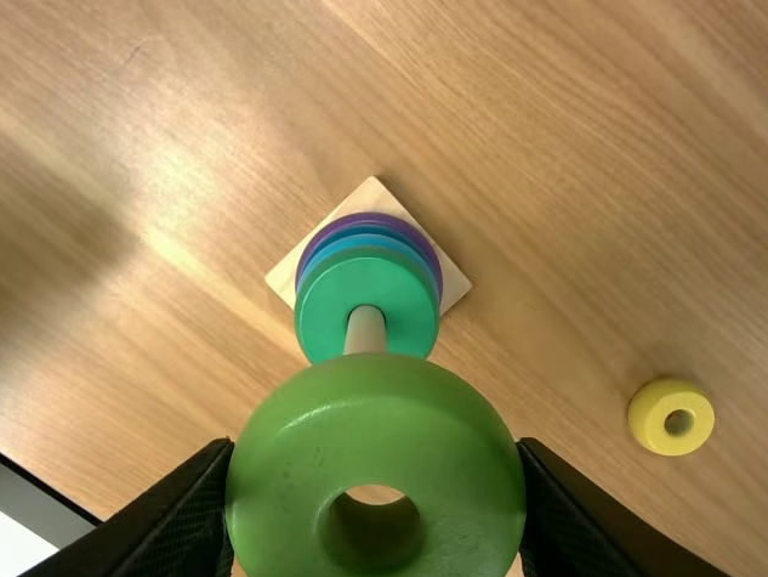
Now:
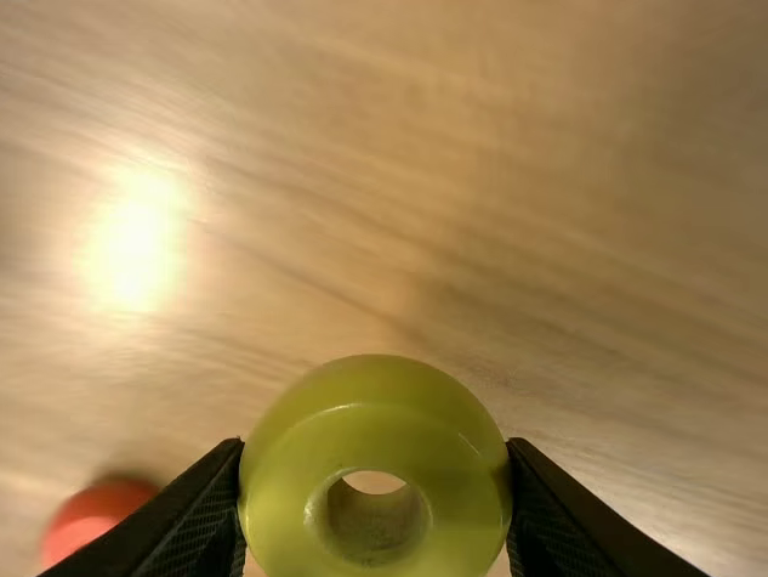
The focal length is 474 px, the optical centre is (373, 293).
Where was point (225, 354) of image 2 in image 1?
[559, 404]
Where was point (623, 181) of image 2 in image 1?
[767, 395]
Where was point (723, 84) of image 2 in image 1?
out of view
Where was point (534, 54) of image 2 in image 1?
[758, 331]
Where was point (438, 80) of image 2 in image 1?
[717, 326]
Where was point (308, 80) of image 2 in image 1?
[667, 304]
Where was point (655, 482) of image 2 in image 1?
[717, 540]
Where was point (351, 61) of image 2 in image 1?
[688, 304]
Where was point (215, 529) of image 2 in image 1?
on the gripper
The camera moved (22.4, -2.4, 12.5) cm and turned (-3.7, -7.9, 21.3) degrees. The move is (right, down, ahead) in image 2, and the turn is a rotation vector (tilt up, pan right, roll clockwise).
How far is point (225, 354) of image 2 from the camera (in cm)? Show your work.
Match in image 1: (559, 404)
Lens distortion: small
Corrected for the turn = (559, 404) rotated by (3.7, 7.9, -21.3) degrees = (660, 288)
Shift in x = 660 - 225 = 435 px
Pixels from centre = 660 - 373 = 287 px
Depth = (focal length · move right - pixels from centre · move ahead) / shift = (474 · 22.4 - 287 · 12.5) / 435 = (10617.6 - 3587.5) / 435 = 7030.1 / 435 = 16.2 cm
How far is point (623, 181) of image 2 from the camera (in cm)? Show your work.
Match in image 1: (767, 395)
Lens distortion: small
Corrected for the turn = (767, 395) rotated by (3.7, 7.9, -21.3) degrees = (897, 193)
Shift in x = 897 - 623 = 274 px
Pixels from centre = 897 - 373 = 524 px
Depth = (focal length · move right - pixels from centre · move ahead) / shift = (474 · 22.4 - 524 · 12.5) / 274 = (10617.6 - 6550) / 274 = 4067.6 / 274 = 14.8 cm
